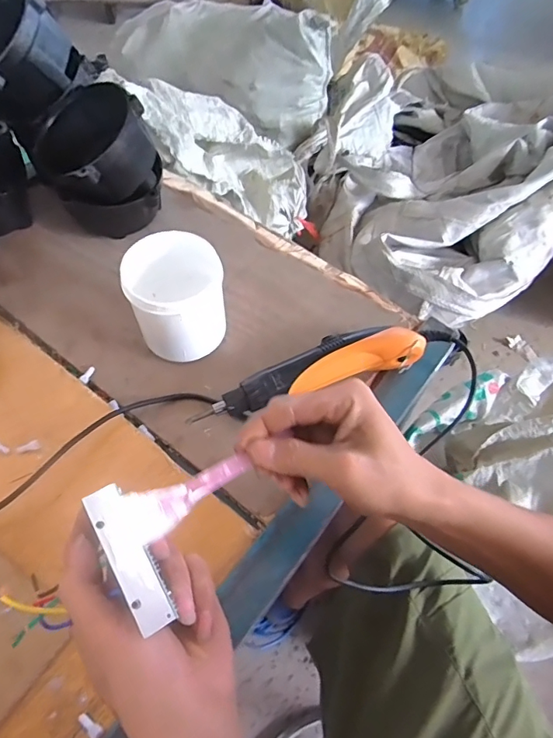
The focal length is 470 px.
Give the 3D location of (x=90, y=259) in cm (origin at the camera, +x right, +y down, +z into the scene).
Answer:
(-23.4, -13.7, 59.5)

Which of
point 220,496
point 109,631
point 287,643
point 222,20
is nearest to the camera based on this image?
point 109,631

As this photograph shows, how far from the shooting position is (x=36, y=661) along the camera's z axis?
1.191ft

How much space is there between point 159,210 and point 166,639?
1.748ft

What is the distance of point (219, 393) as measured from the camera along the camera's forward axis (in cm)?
50.0

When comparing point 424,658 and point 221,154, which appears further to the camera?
point 221,154

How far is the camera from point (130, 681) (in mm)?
244

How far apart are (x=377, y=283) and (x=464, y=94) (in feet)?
3.64

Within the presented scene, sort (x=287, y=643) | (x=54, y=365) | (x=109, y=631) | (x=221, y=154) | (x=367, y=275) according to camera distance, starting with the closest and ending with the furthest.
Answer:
1. (x=109, y=631)
2. (x=54, y=365)
3. (x=221, y=154)
4. (x=287, y=643)
5. (x=367, y=275)

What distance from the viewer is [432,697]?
47.2 cm

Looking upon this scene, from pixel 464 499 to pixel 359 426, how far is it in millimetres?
91

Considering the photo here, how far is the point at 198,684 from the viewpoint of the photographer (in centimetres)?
25.4

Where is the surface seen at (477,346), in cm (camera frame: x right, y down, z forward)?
(64.2, -7.3, 151.0)

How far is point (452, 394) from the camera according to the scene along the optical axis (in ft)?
2.47

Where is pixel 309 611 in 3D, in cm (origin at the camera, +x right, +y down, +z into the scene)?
(7.3, 53.6, 104.4)

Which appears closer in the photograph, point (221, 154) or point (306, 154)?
point (221, 154)

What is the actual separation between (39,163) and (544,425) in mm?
806

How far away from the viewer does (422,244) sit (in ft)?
4.13

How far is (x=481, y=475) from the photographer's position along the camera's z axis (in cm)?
77.8

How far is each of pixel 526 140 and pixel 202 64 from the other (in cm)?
99.4

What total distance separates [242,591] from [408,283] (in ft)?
3.27

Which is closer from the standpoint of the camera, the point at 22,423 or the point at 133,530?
the point at 133,530

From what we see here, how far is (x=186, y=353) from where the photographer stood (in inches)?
19.45
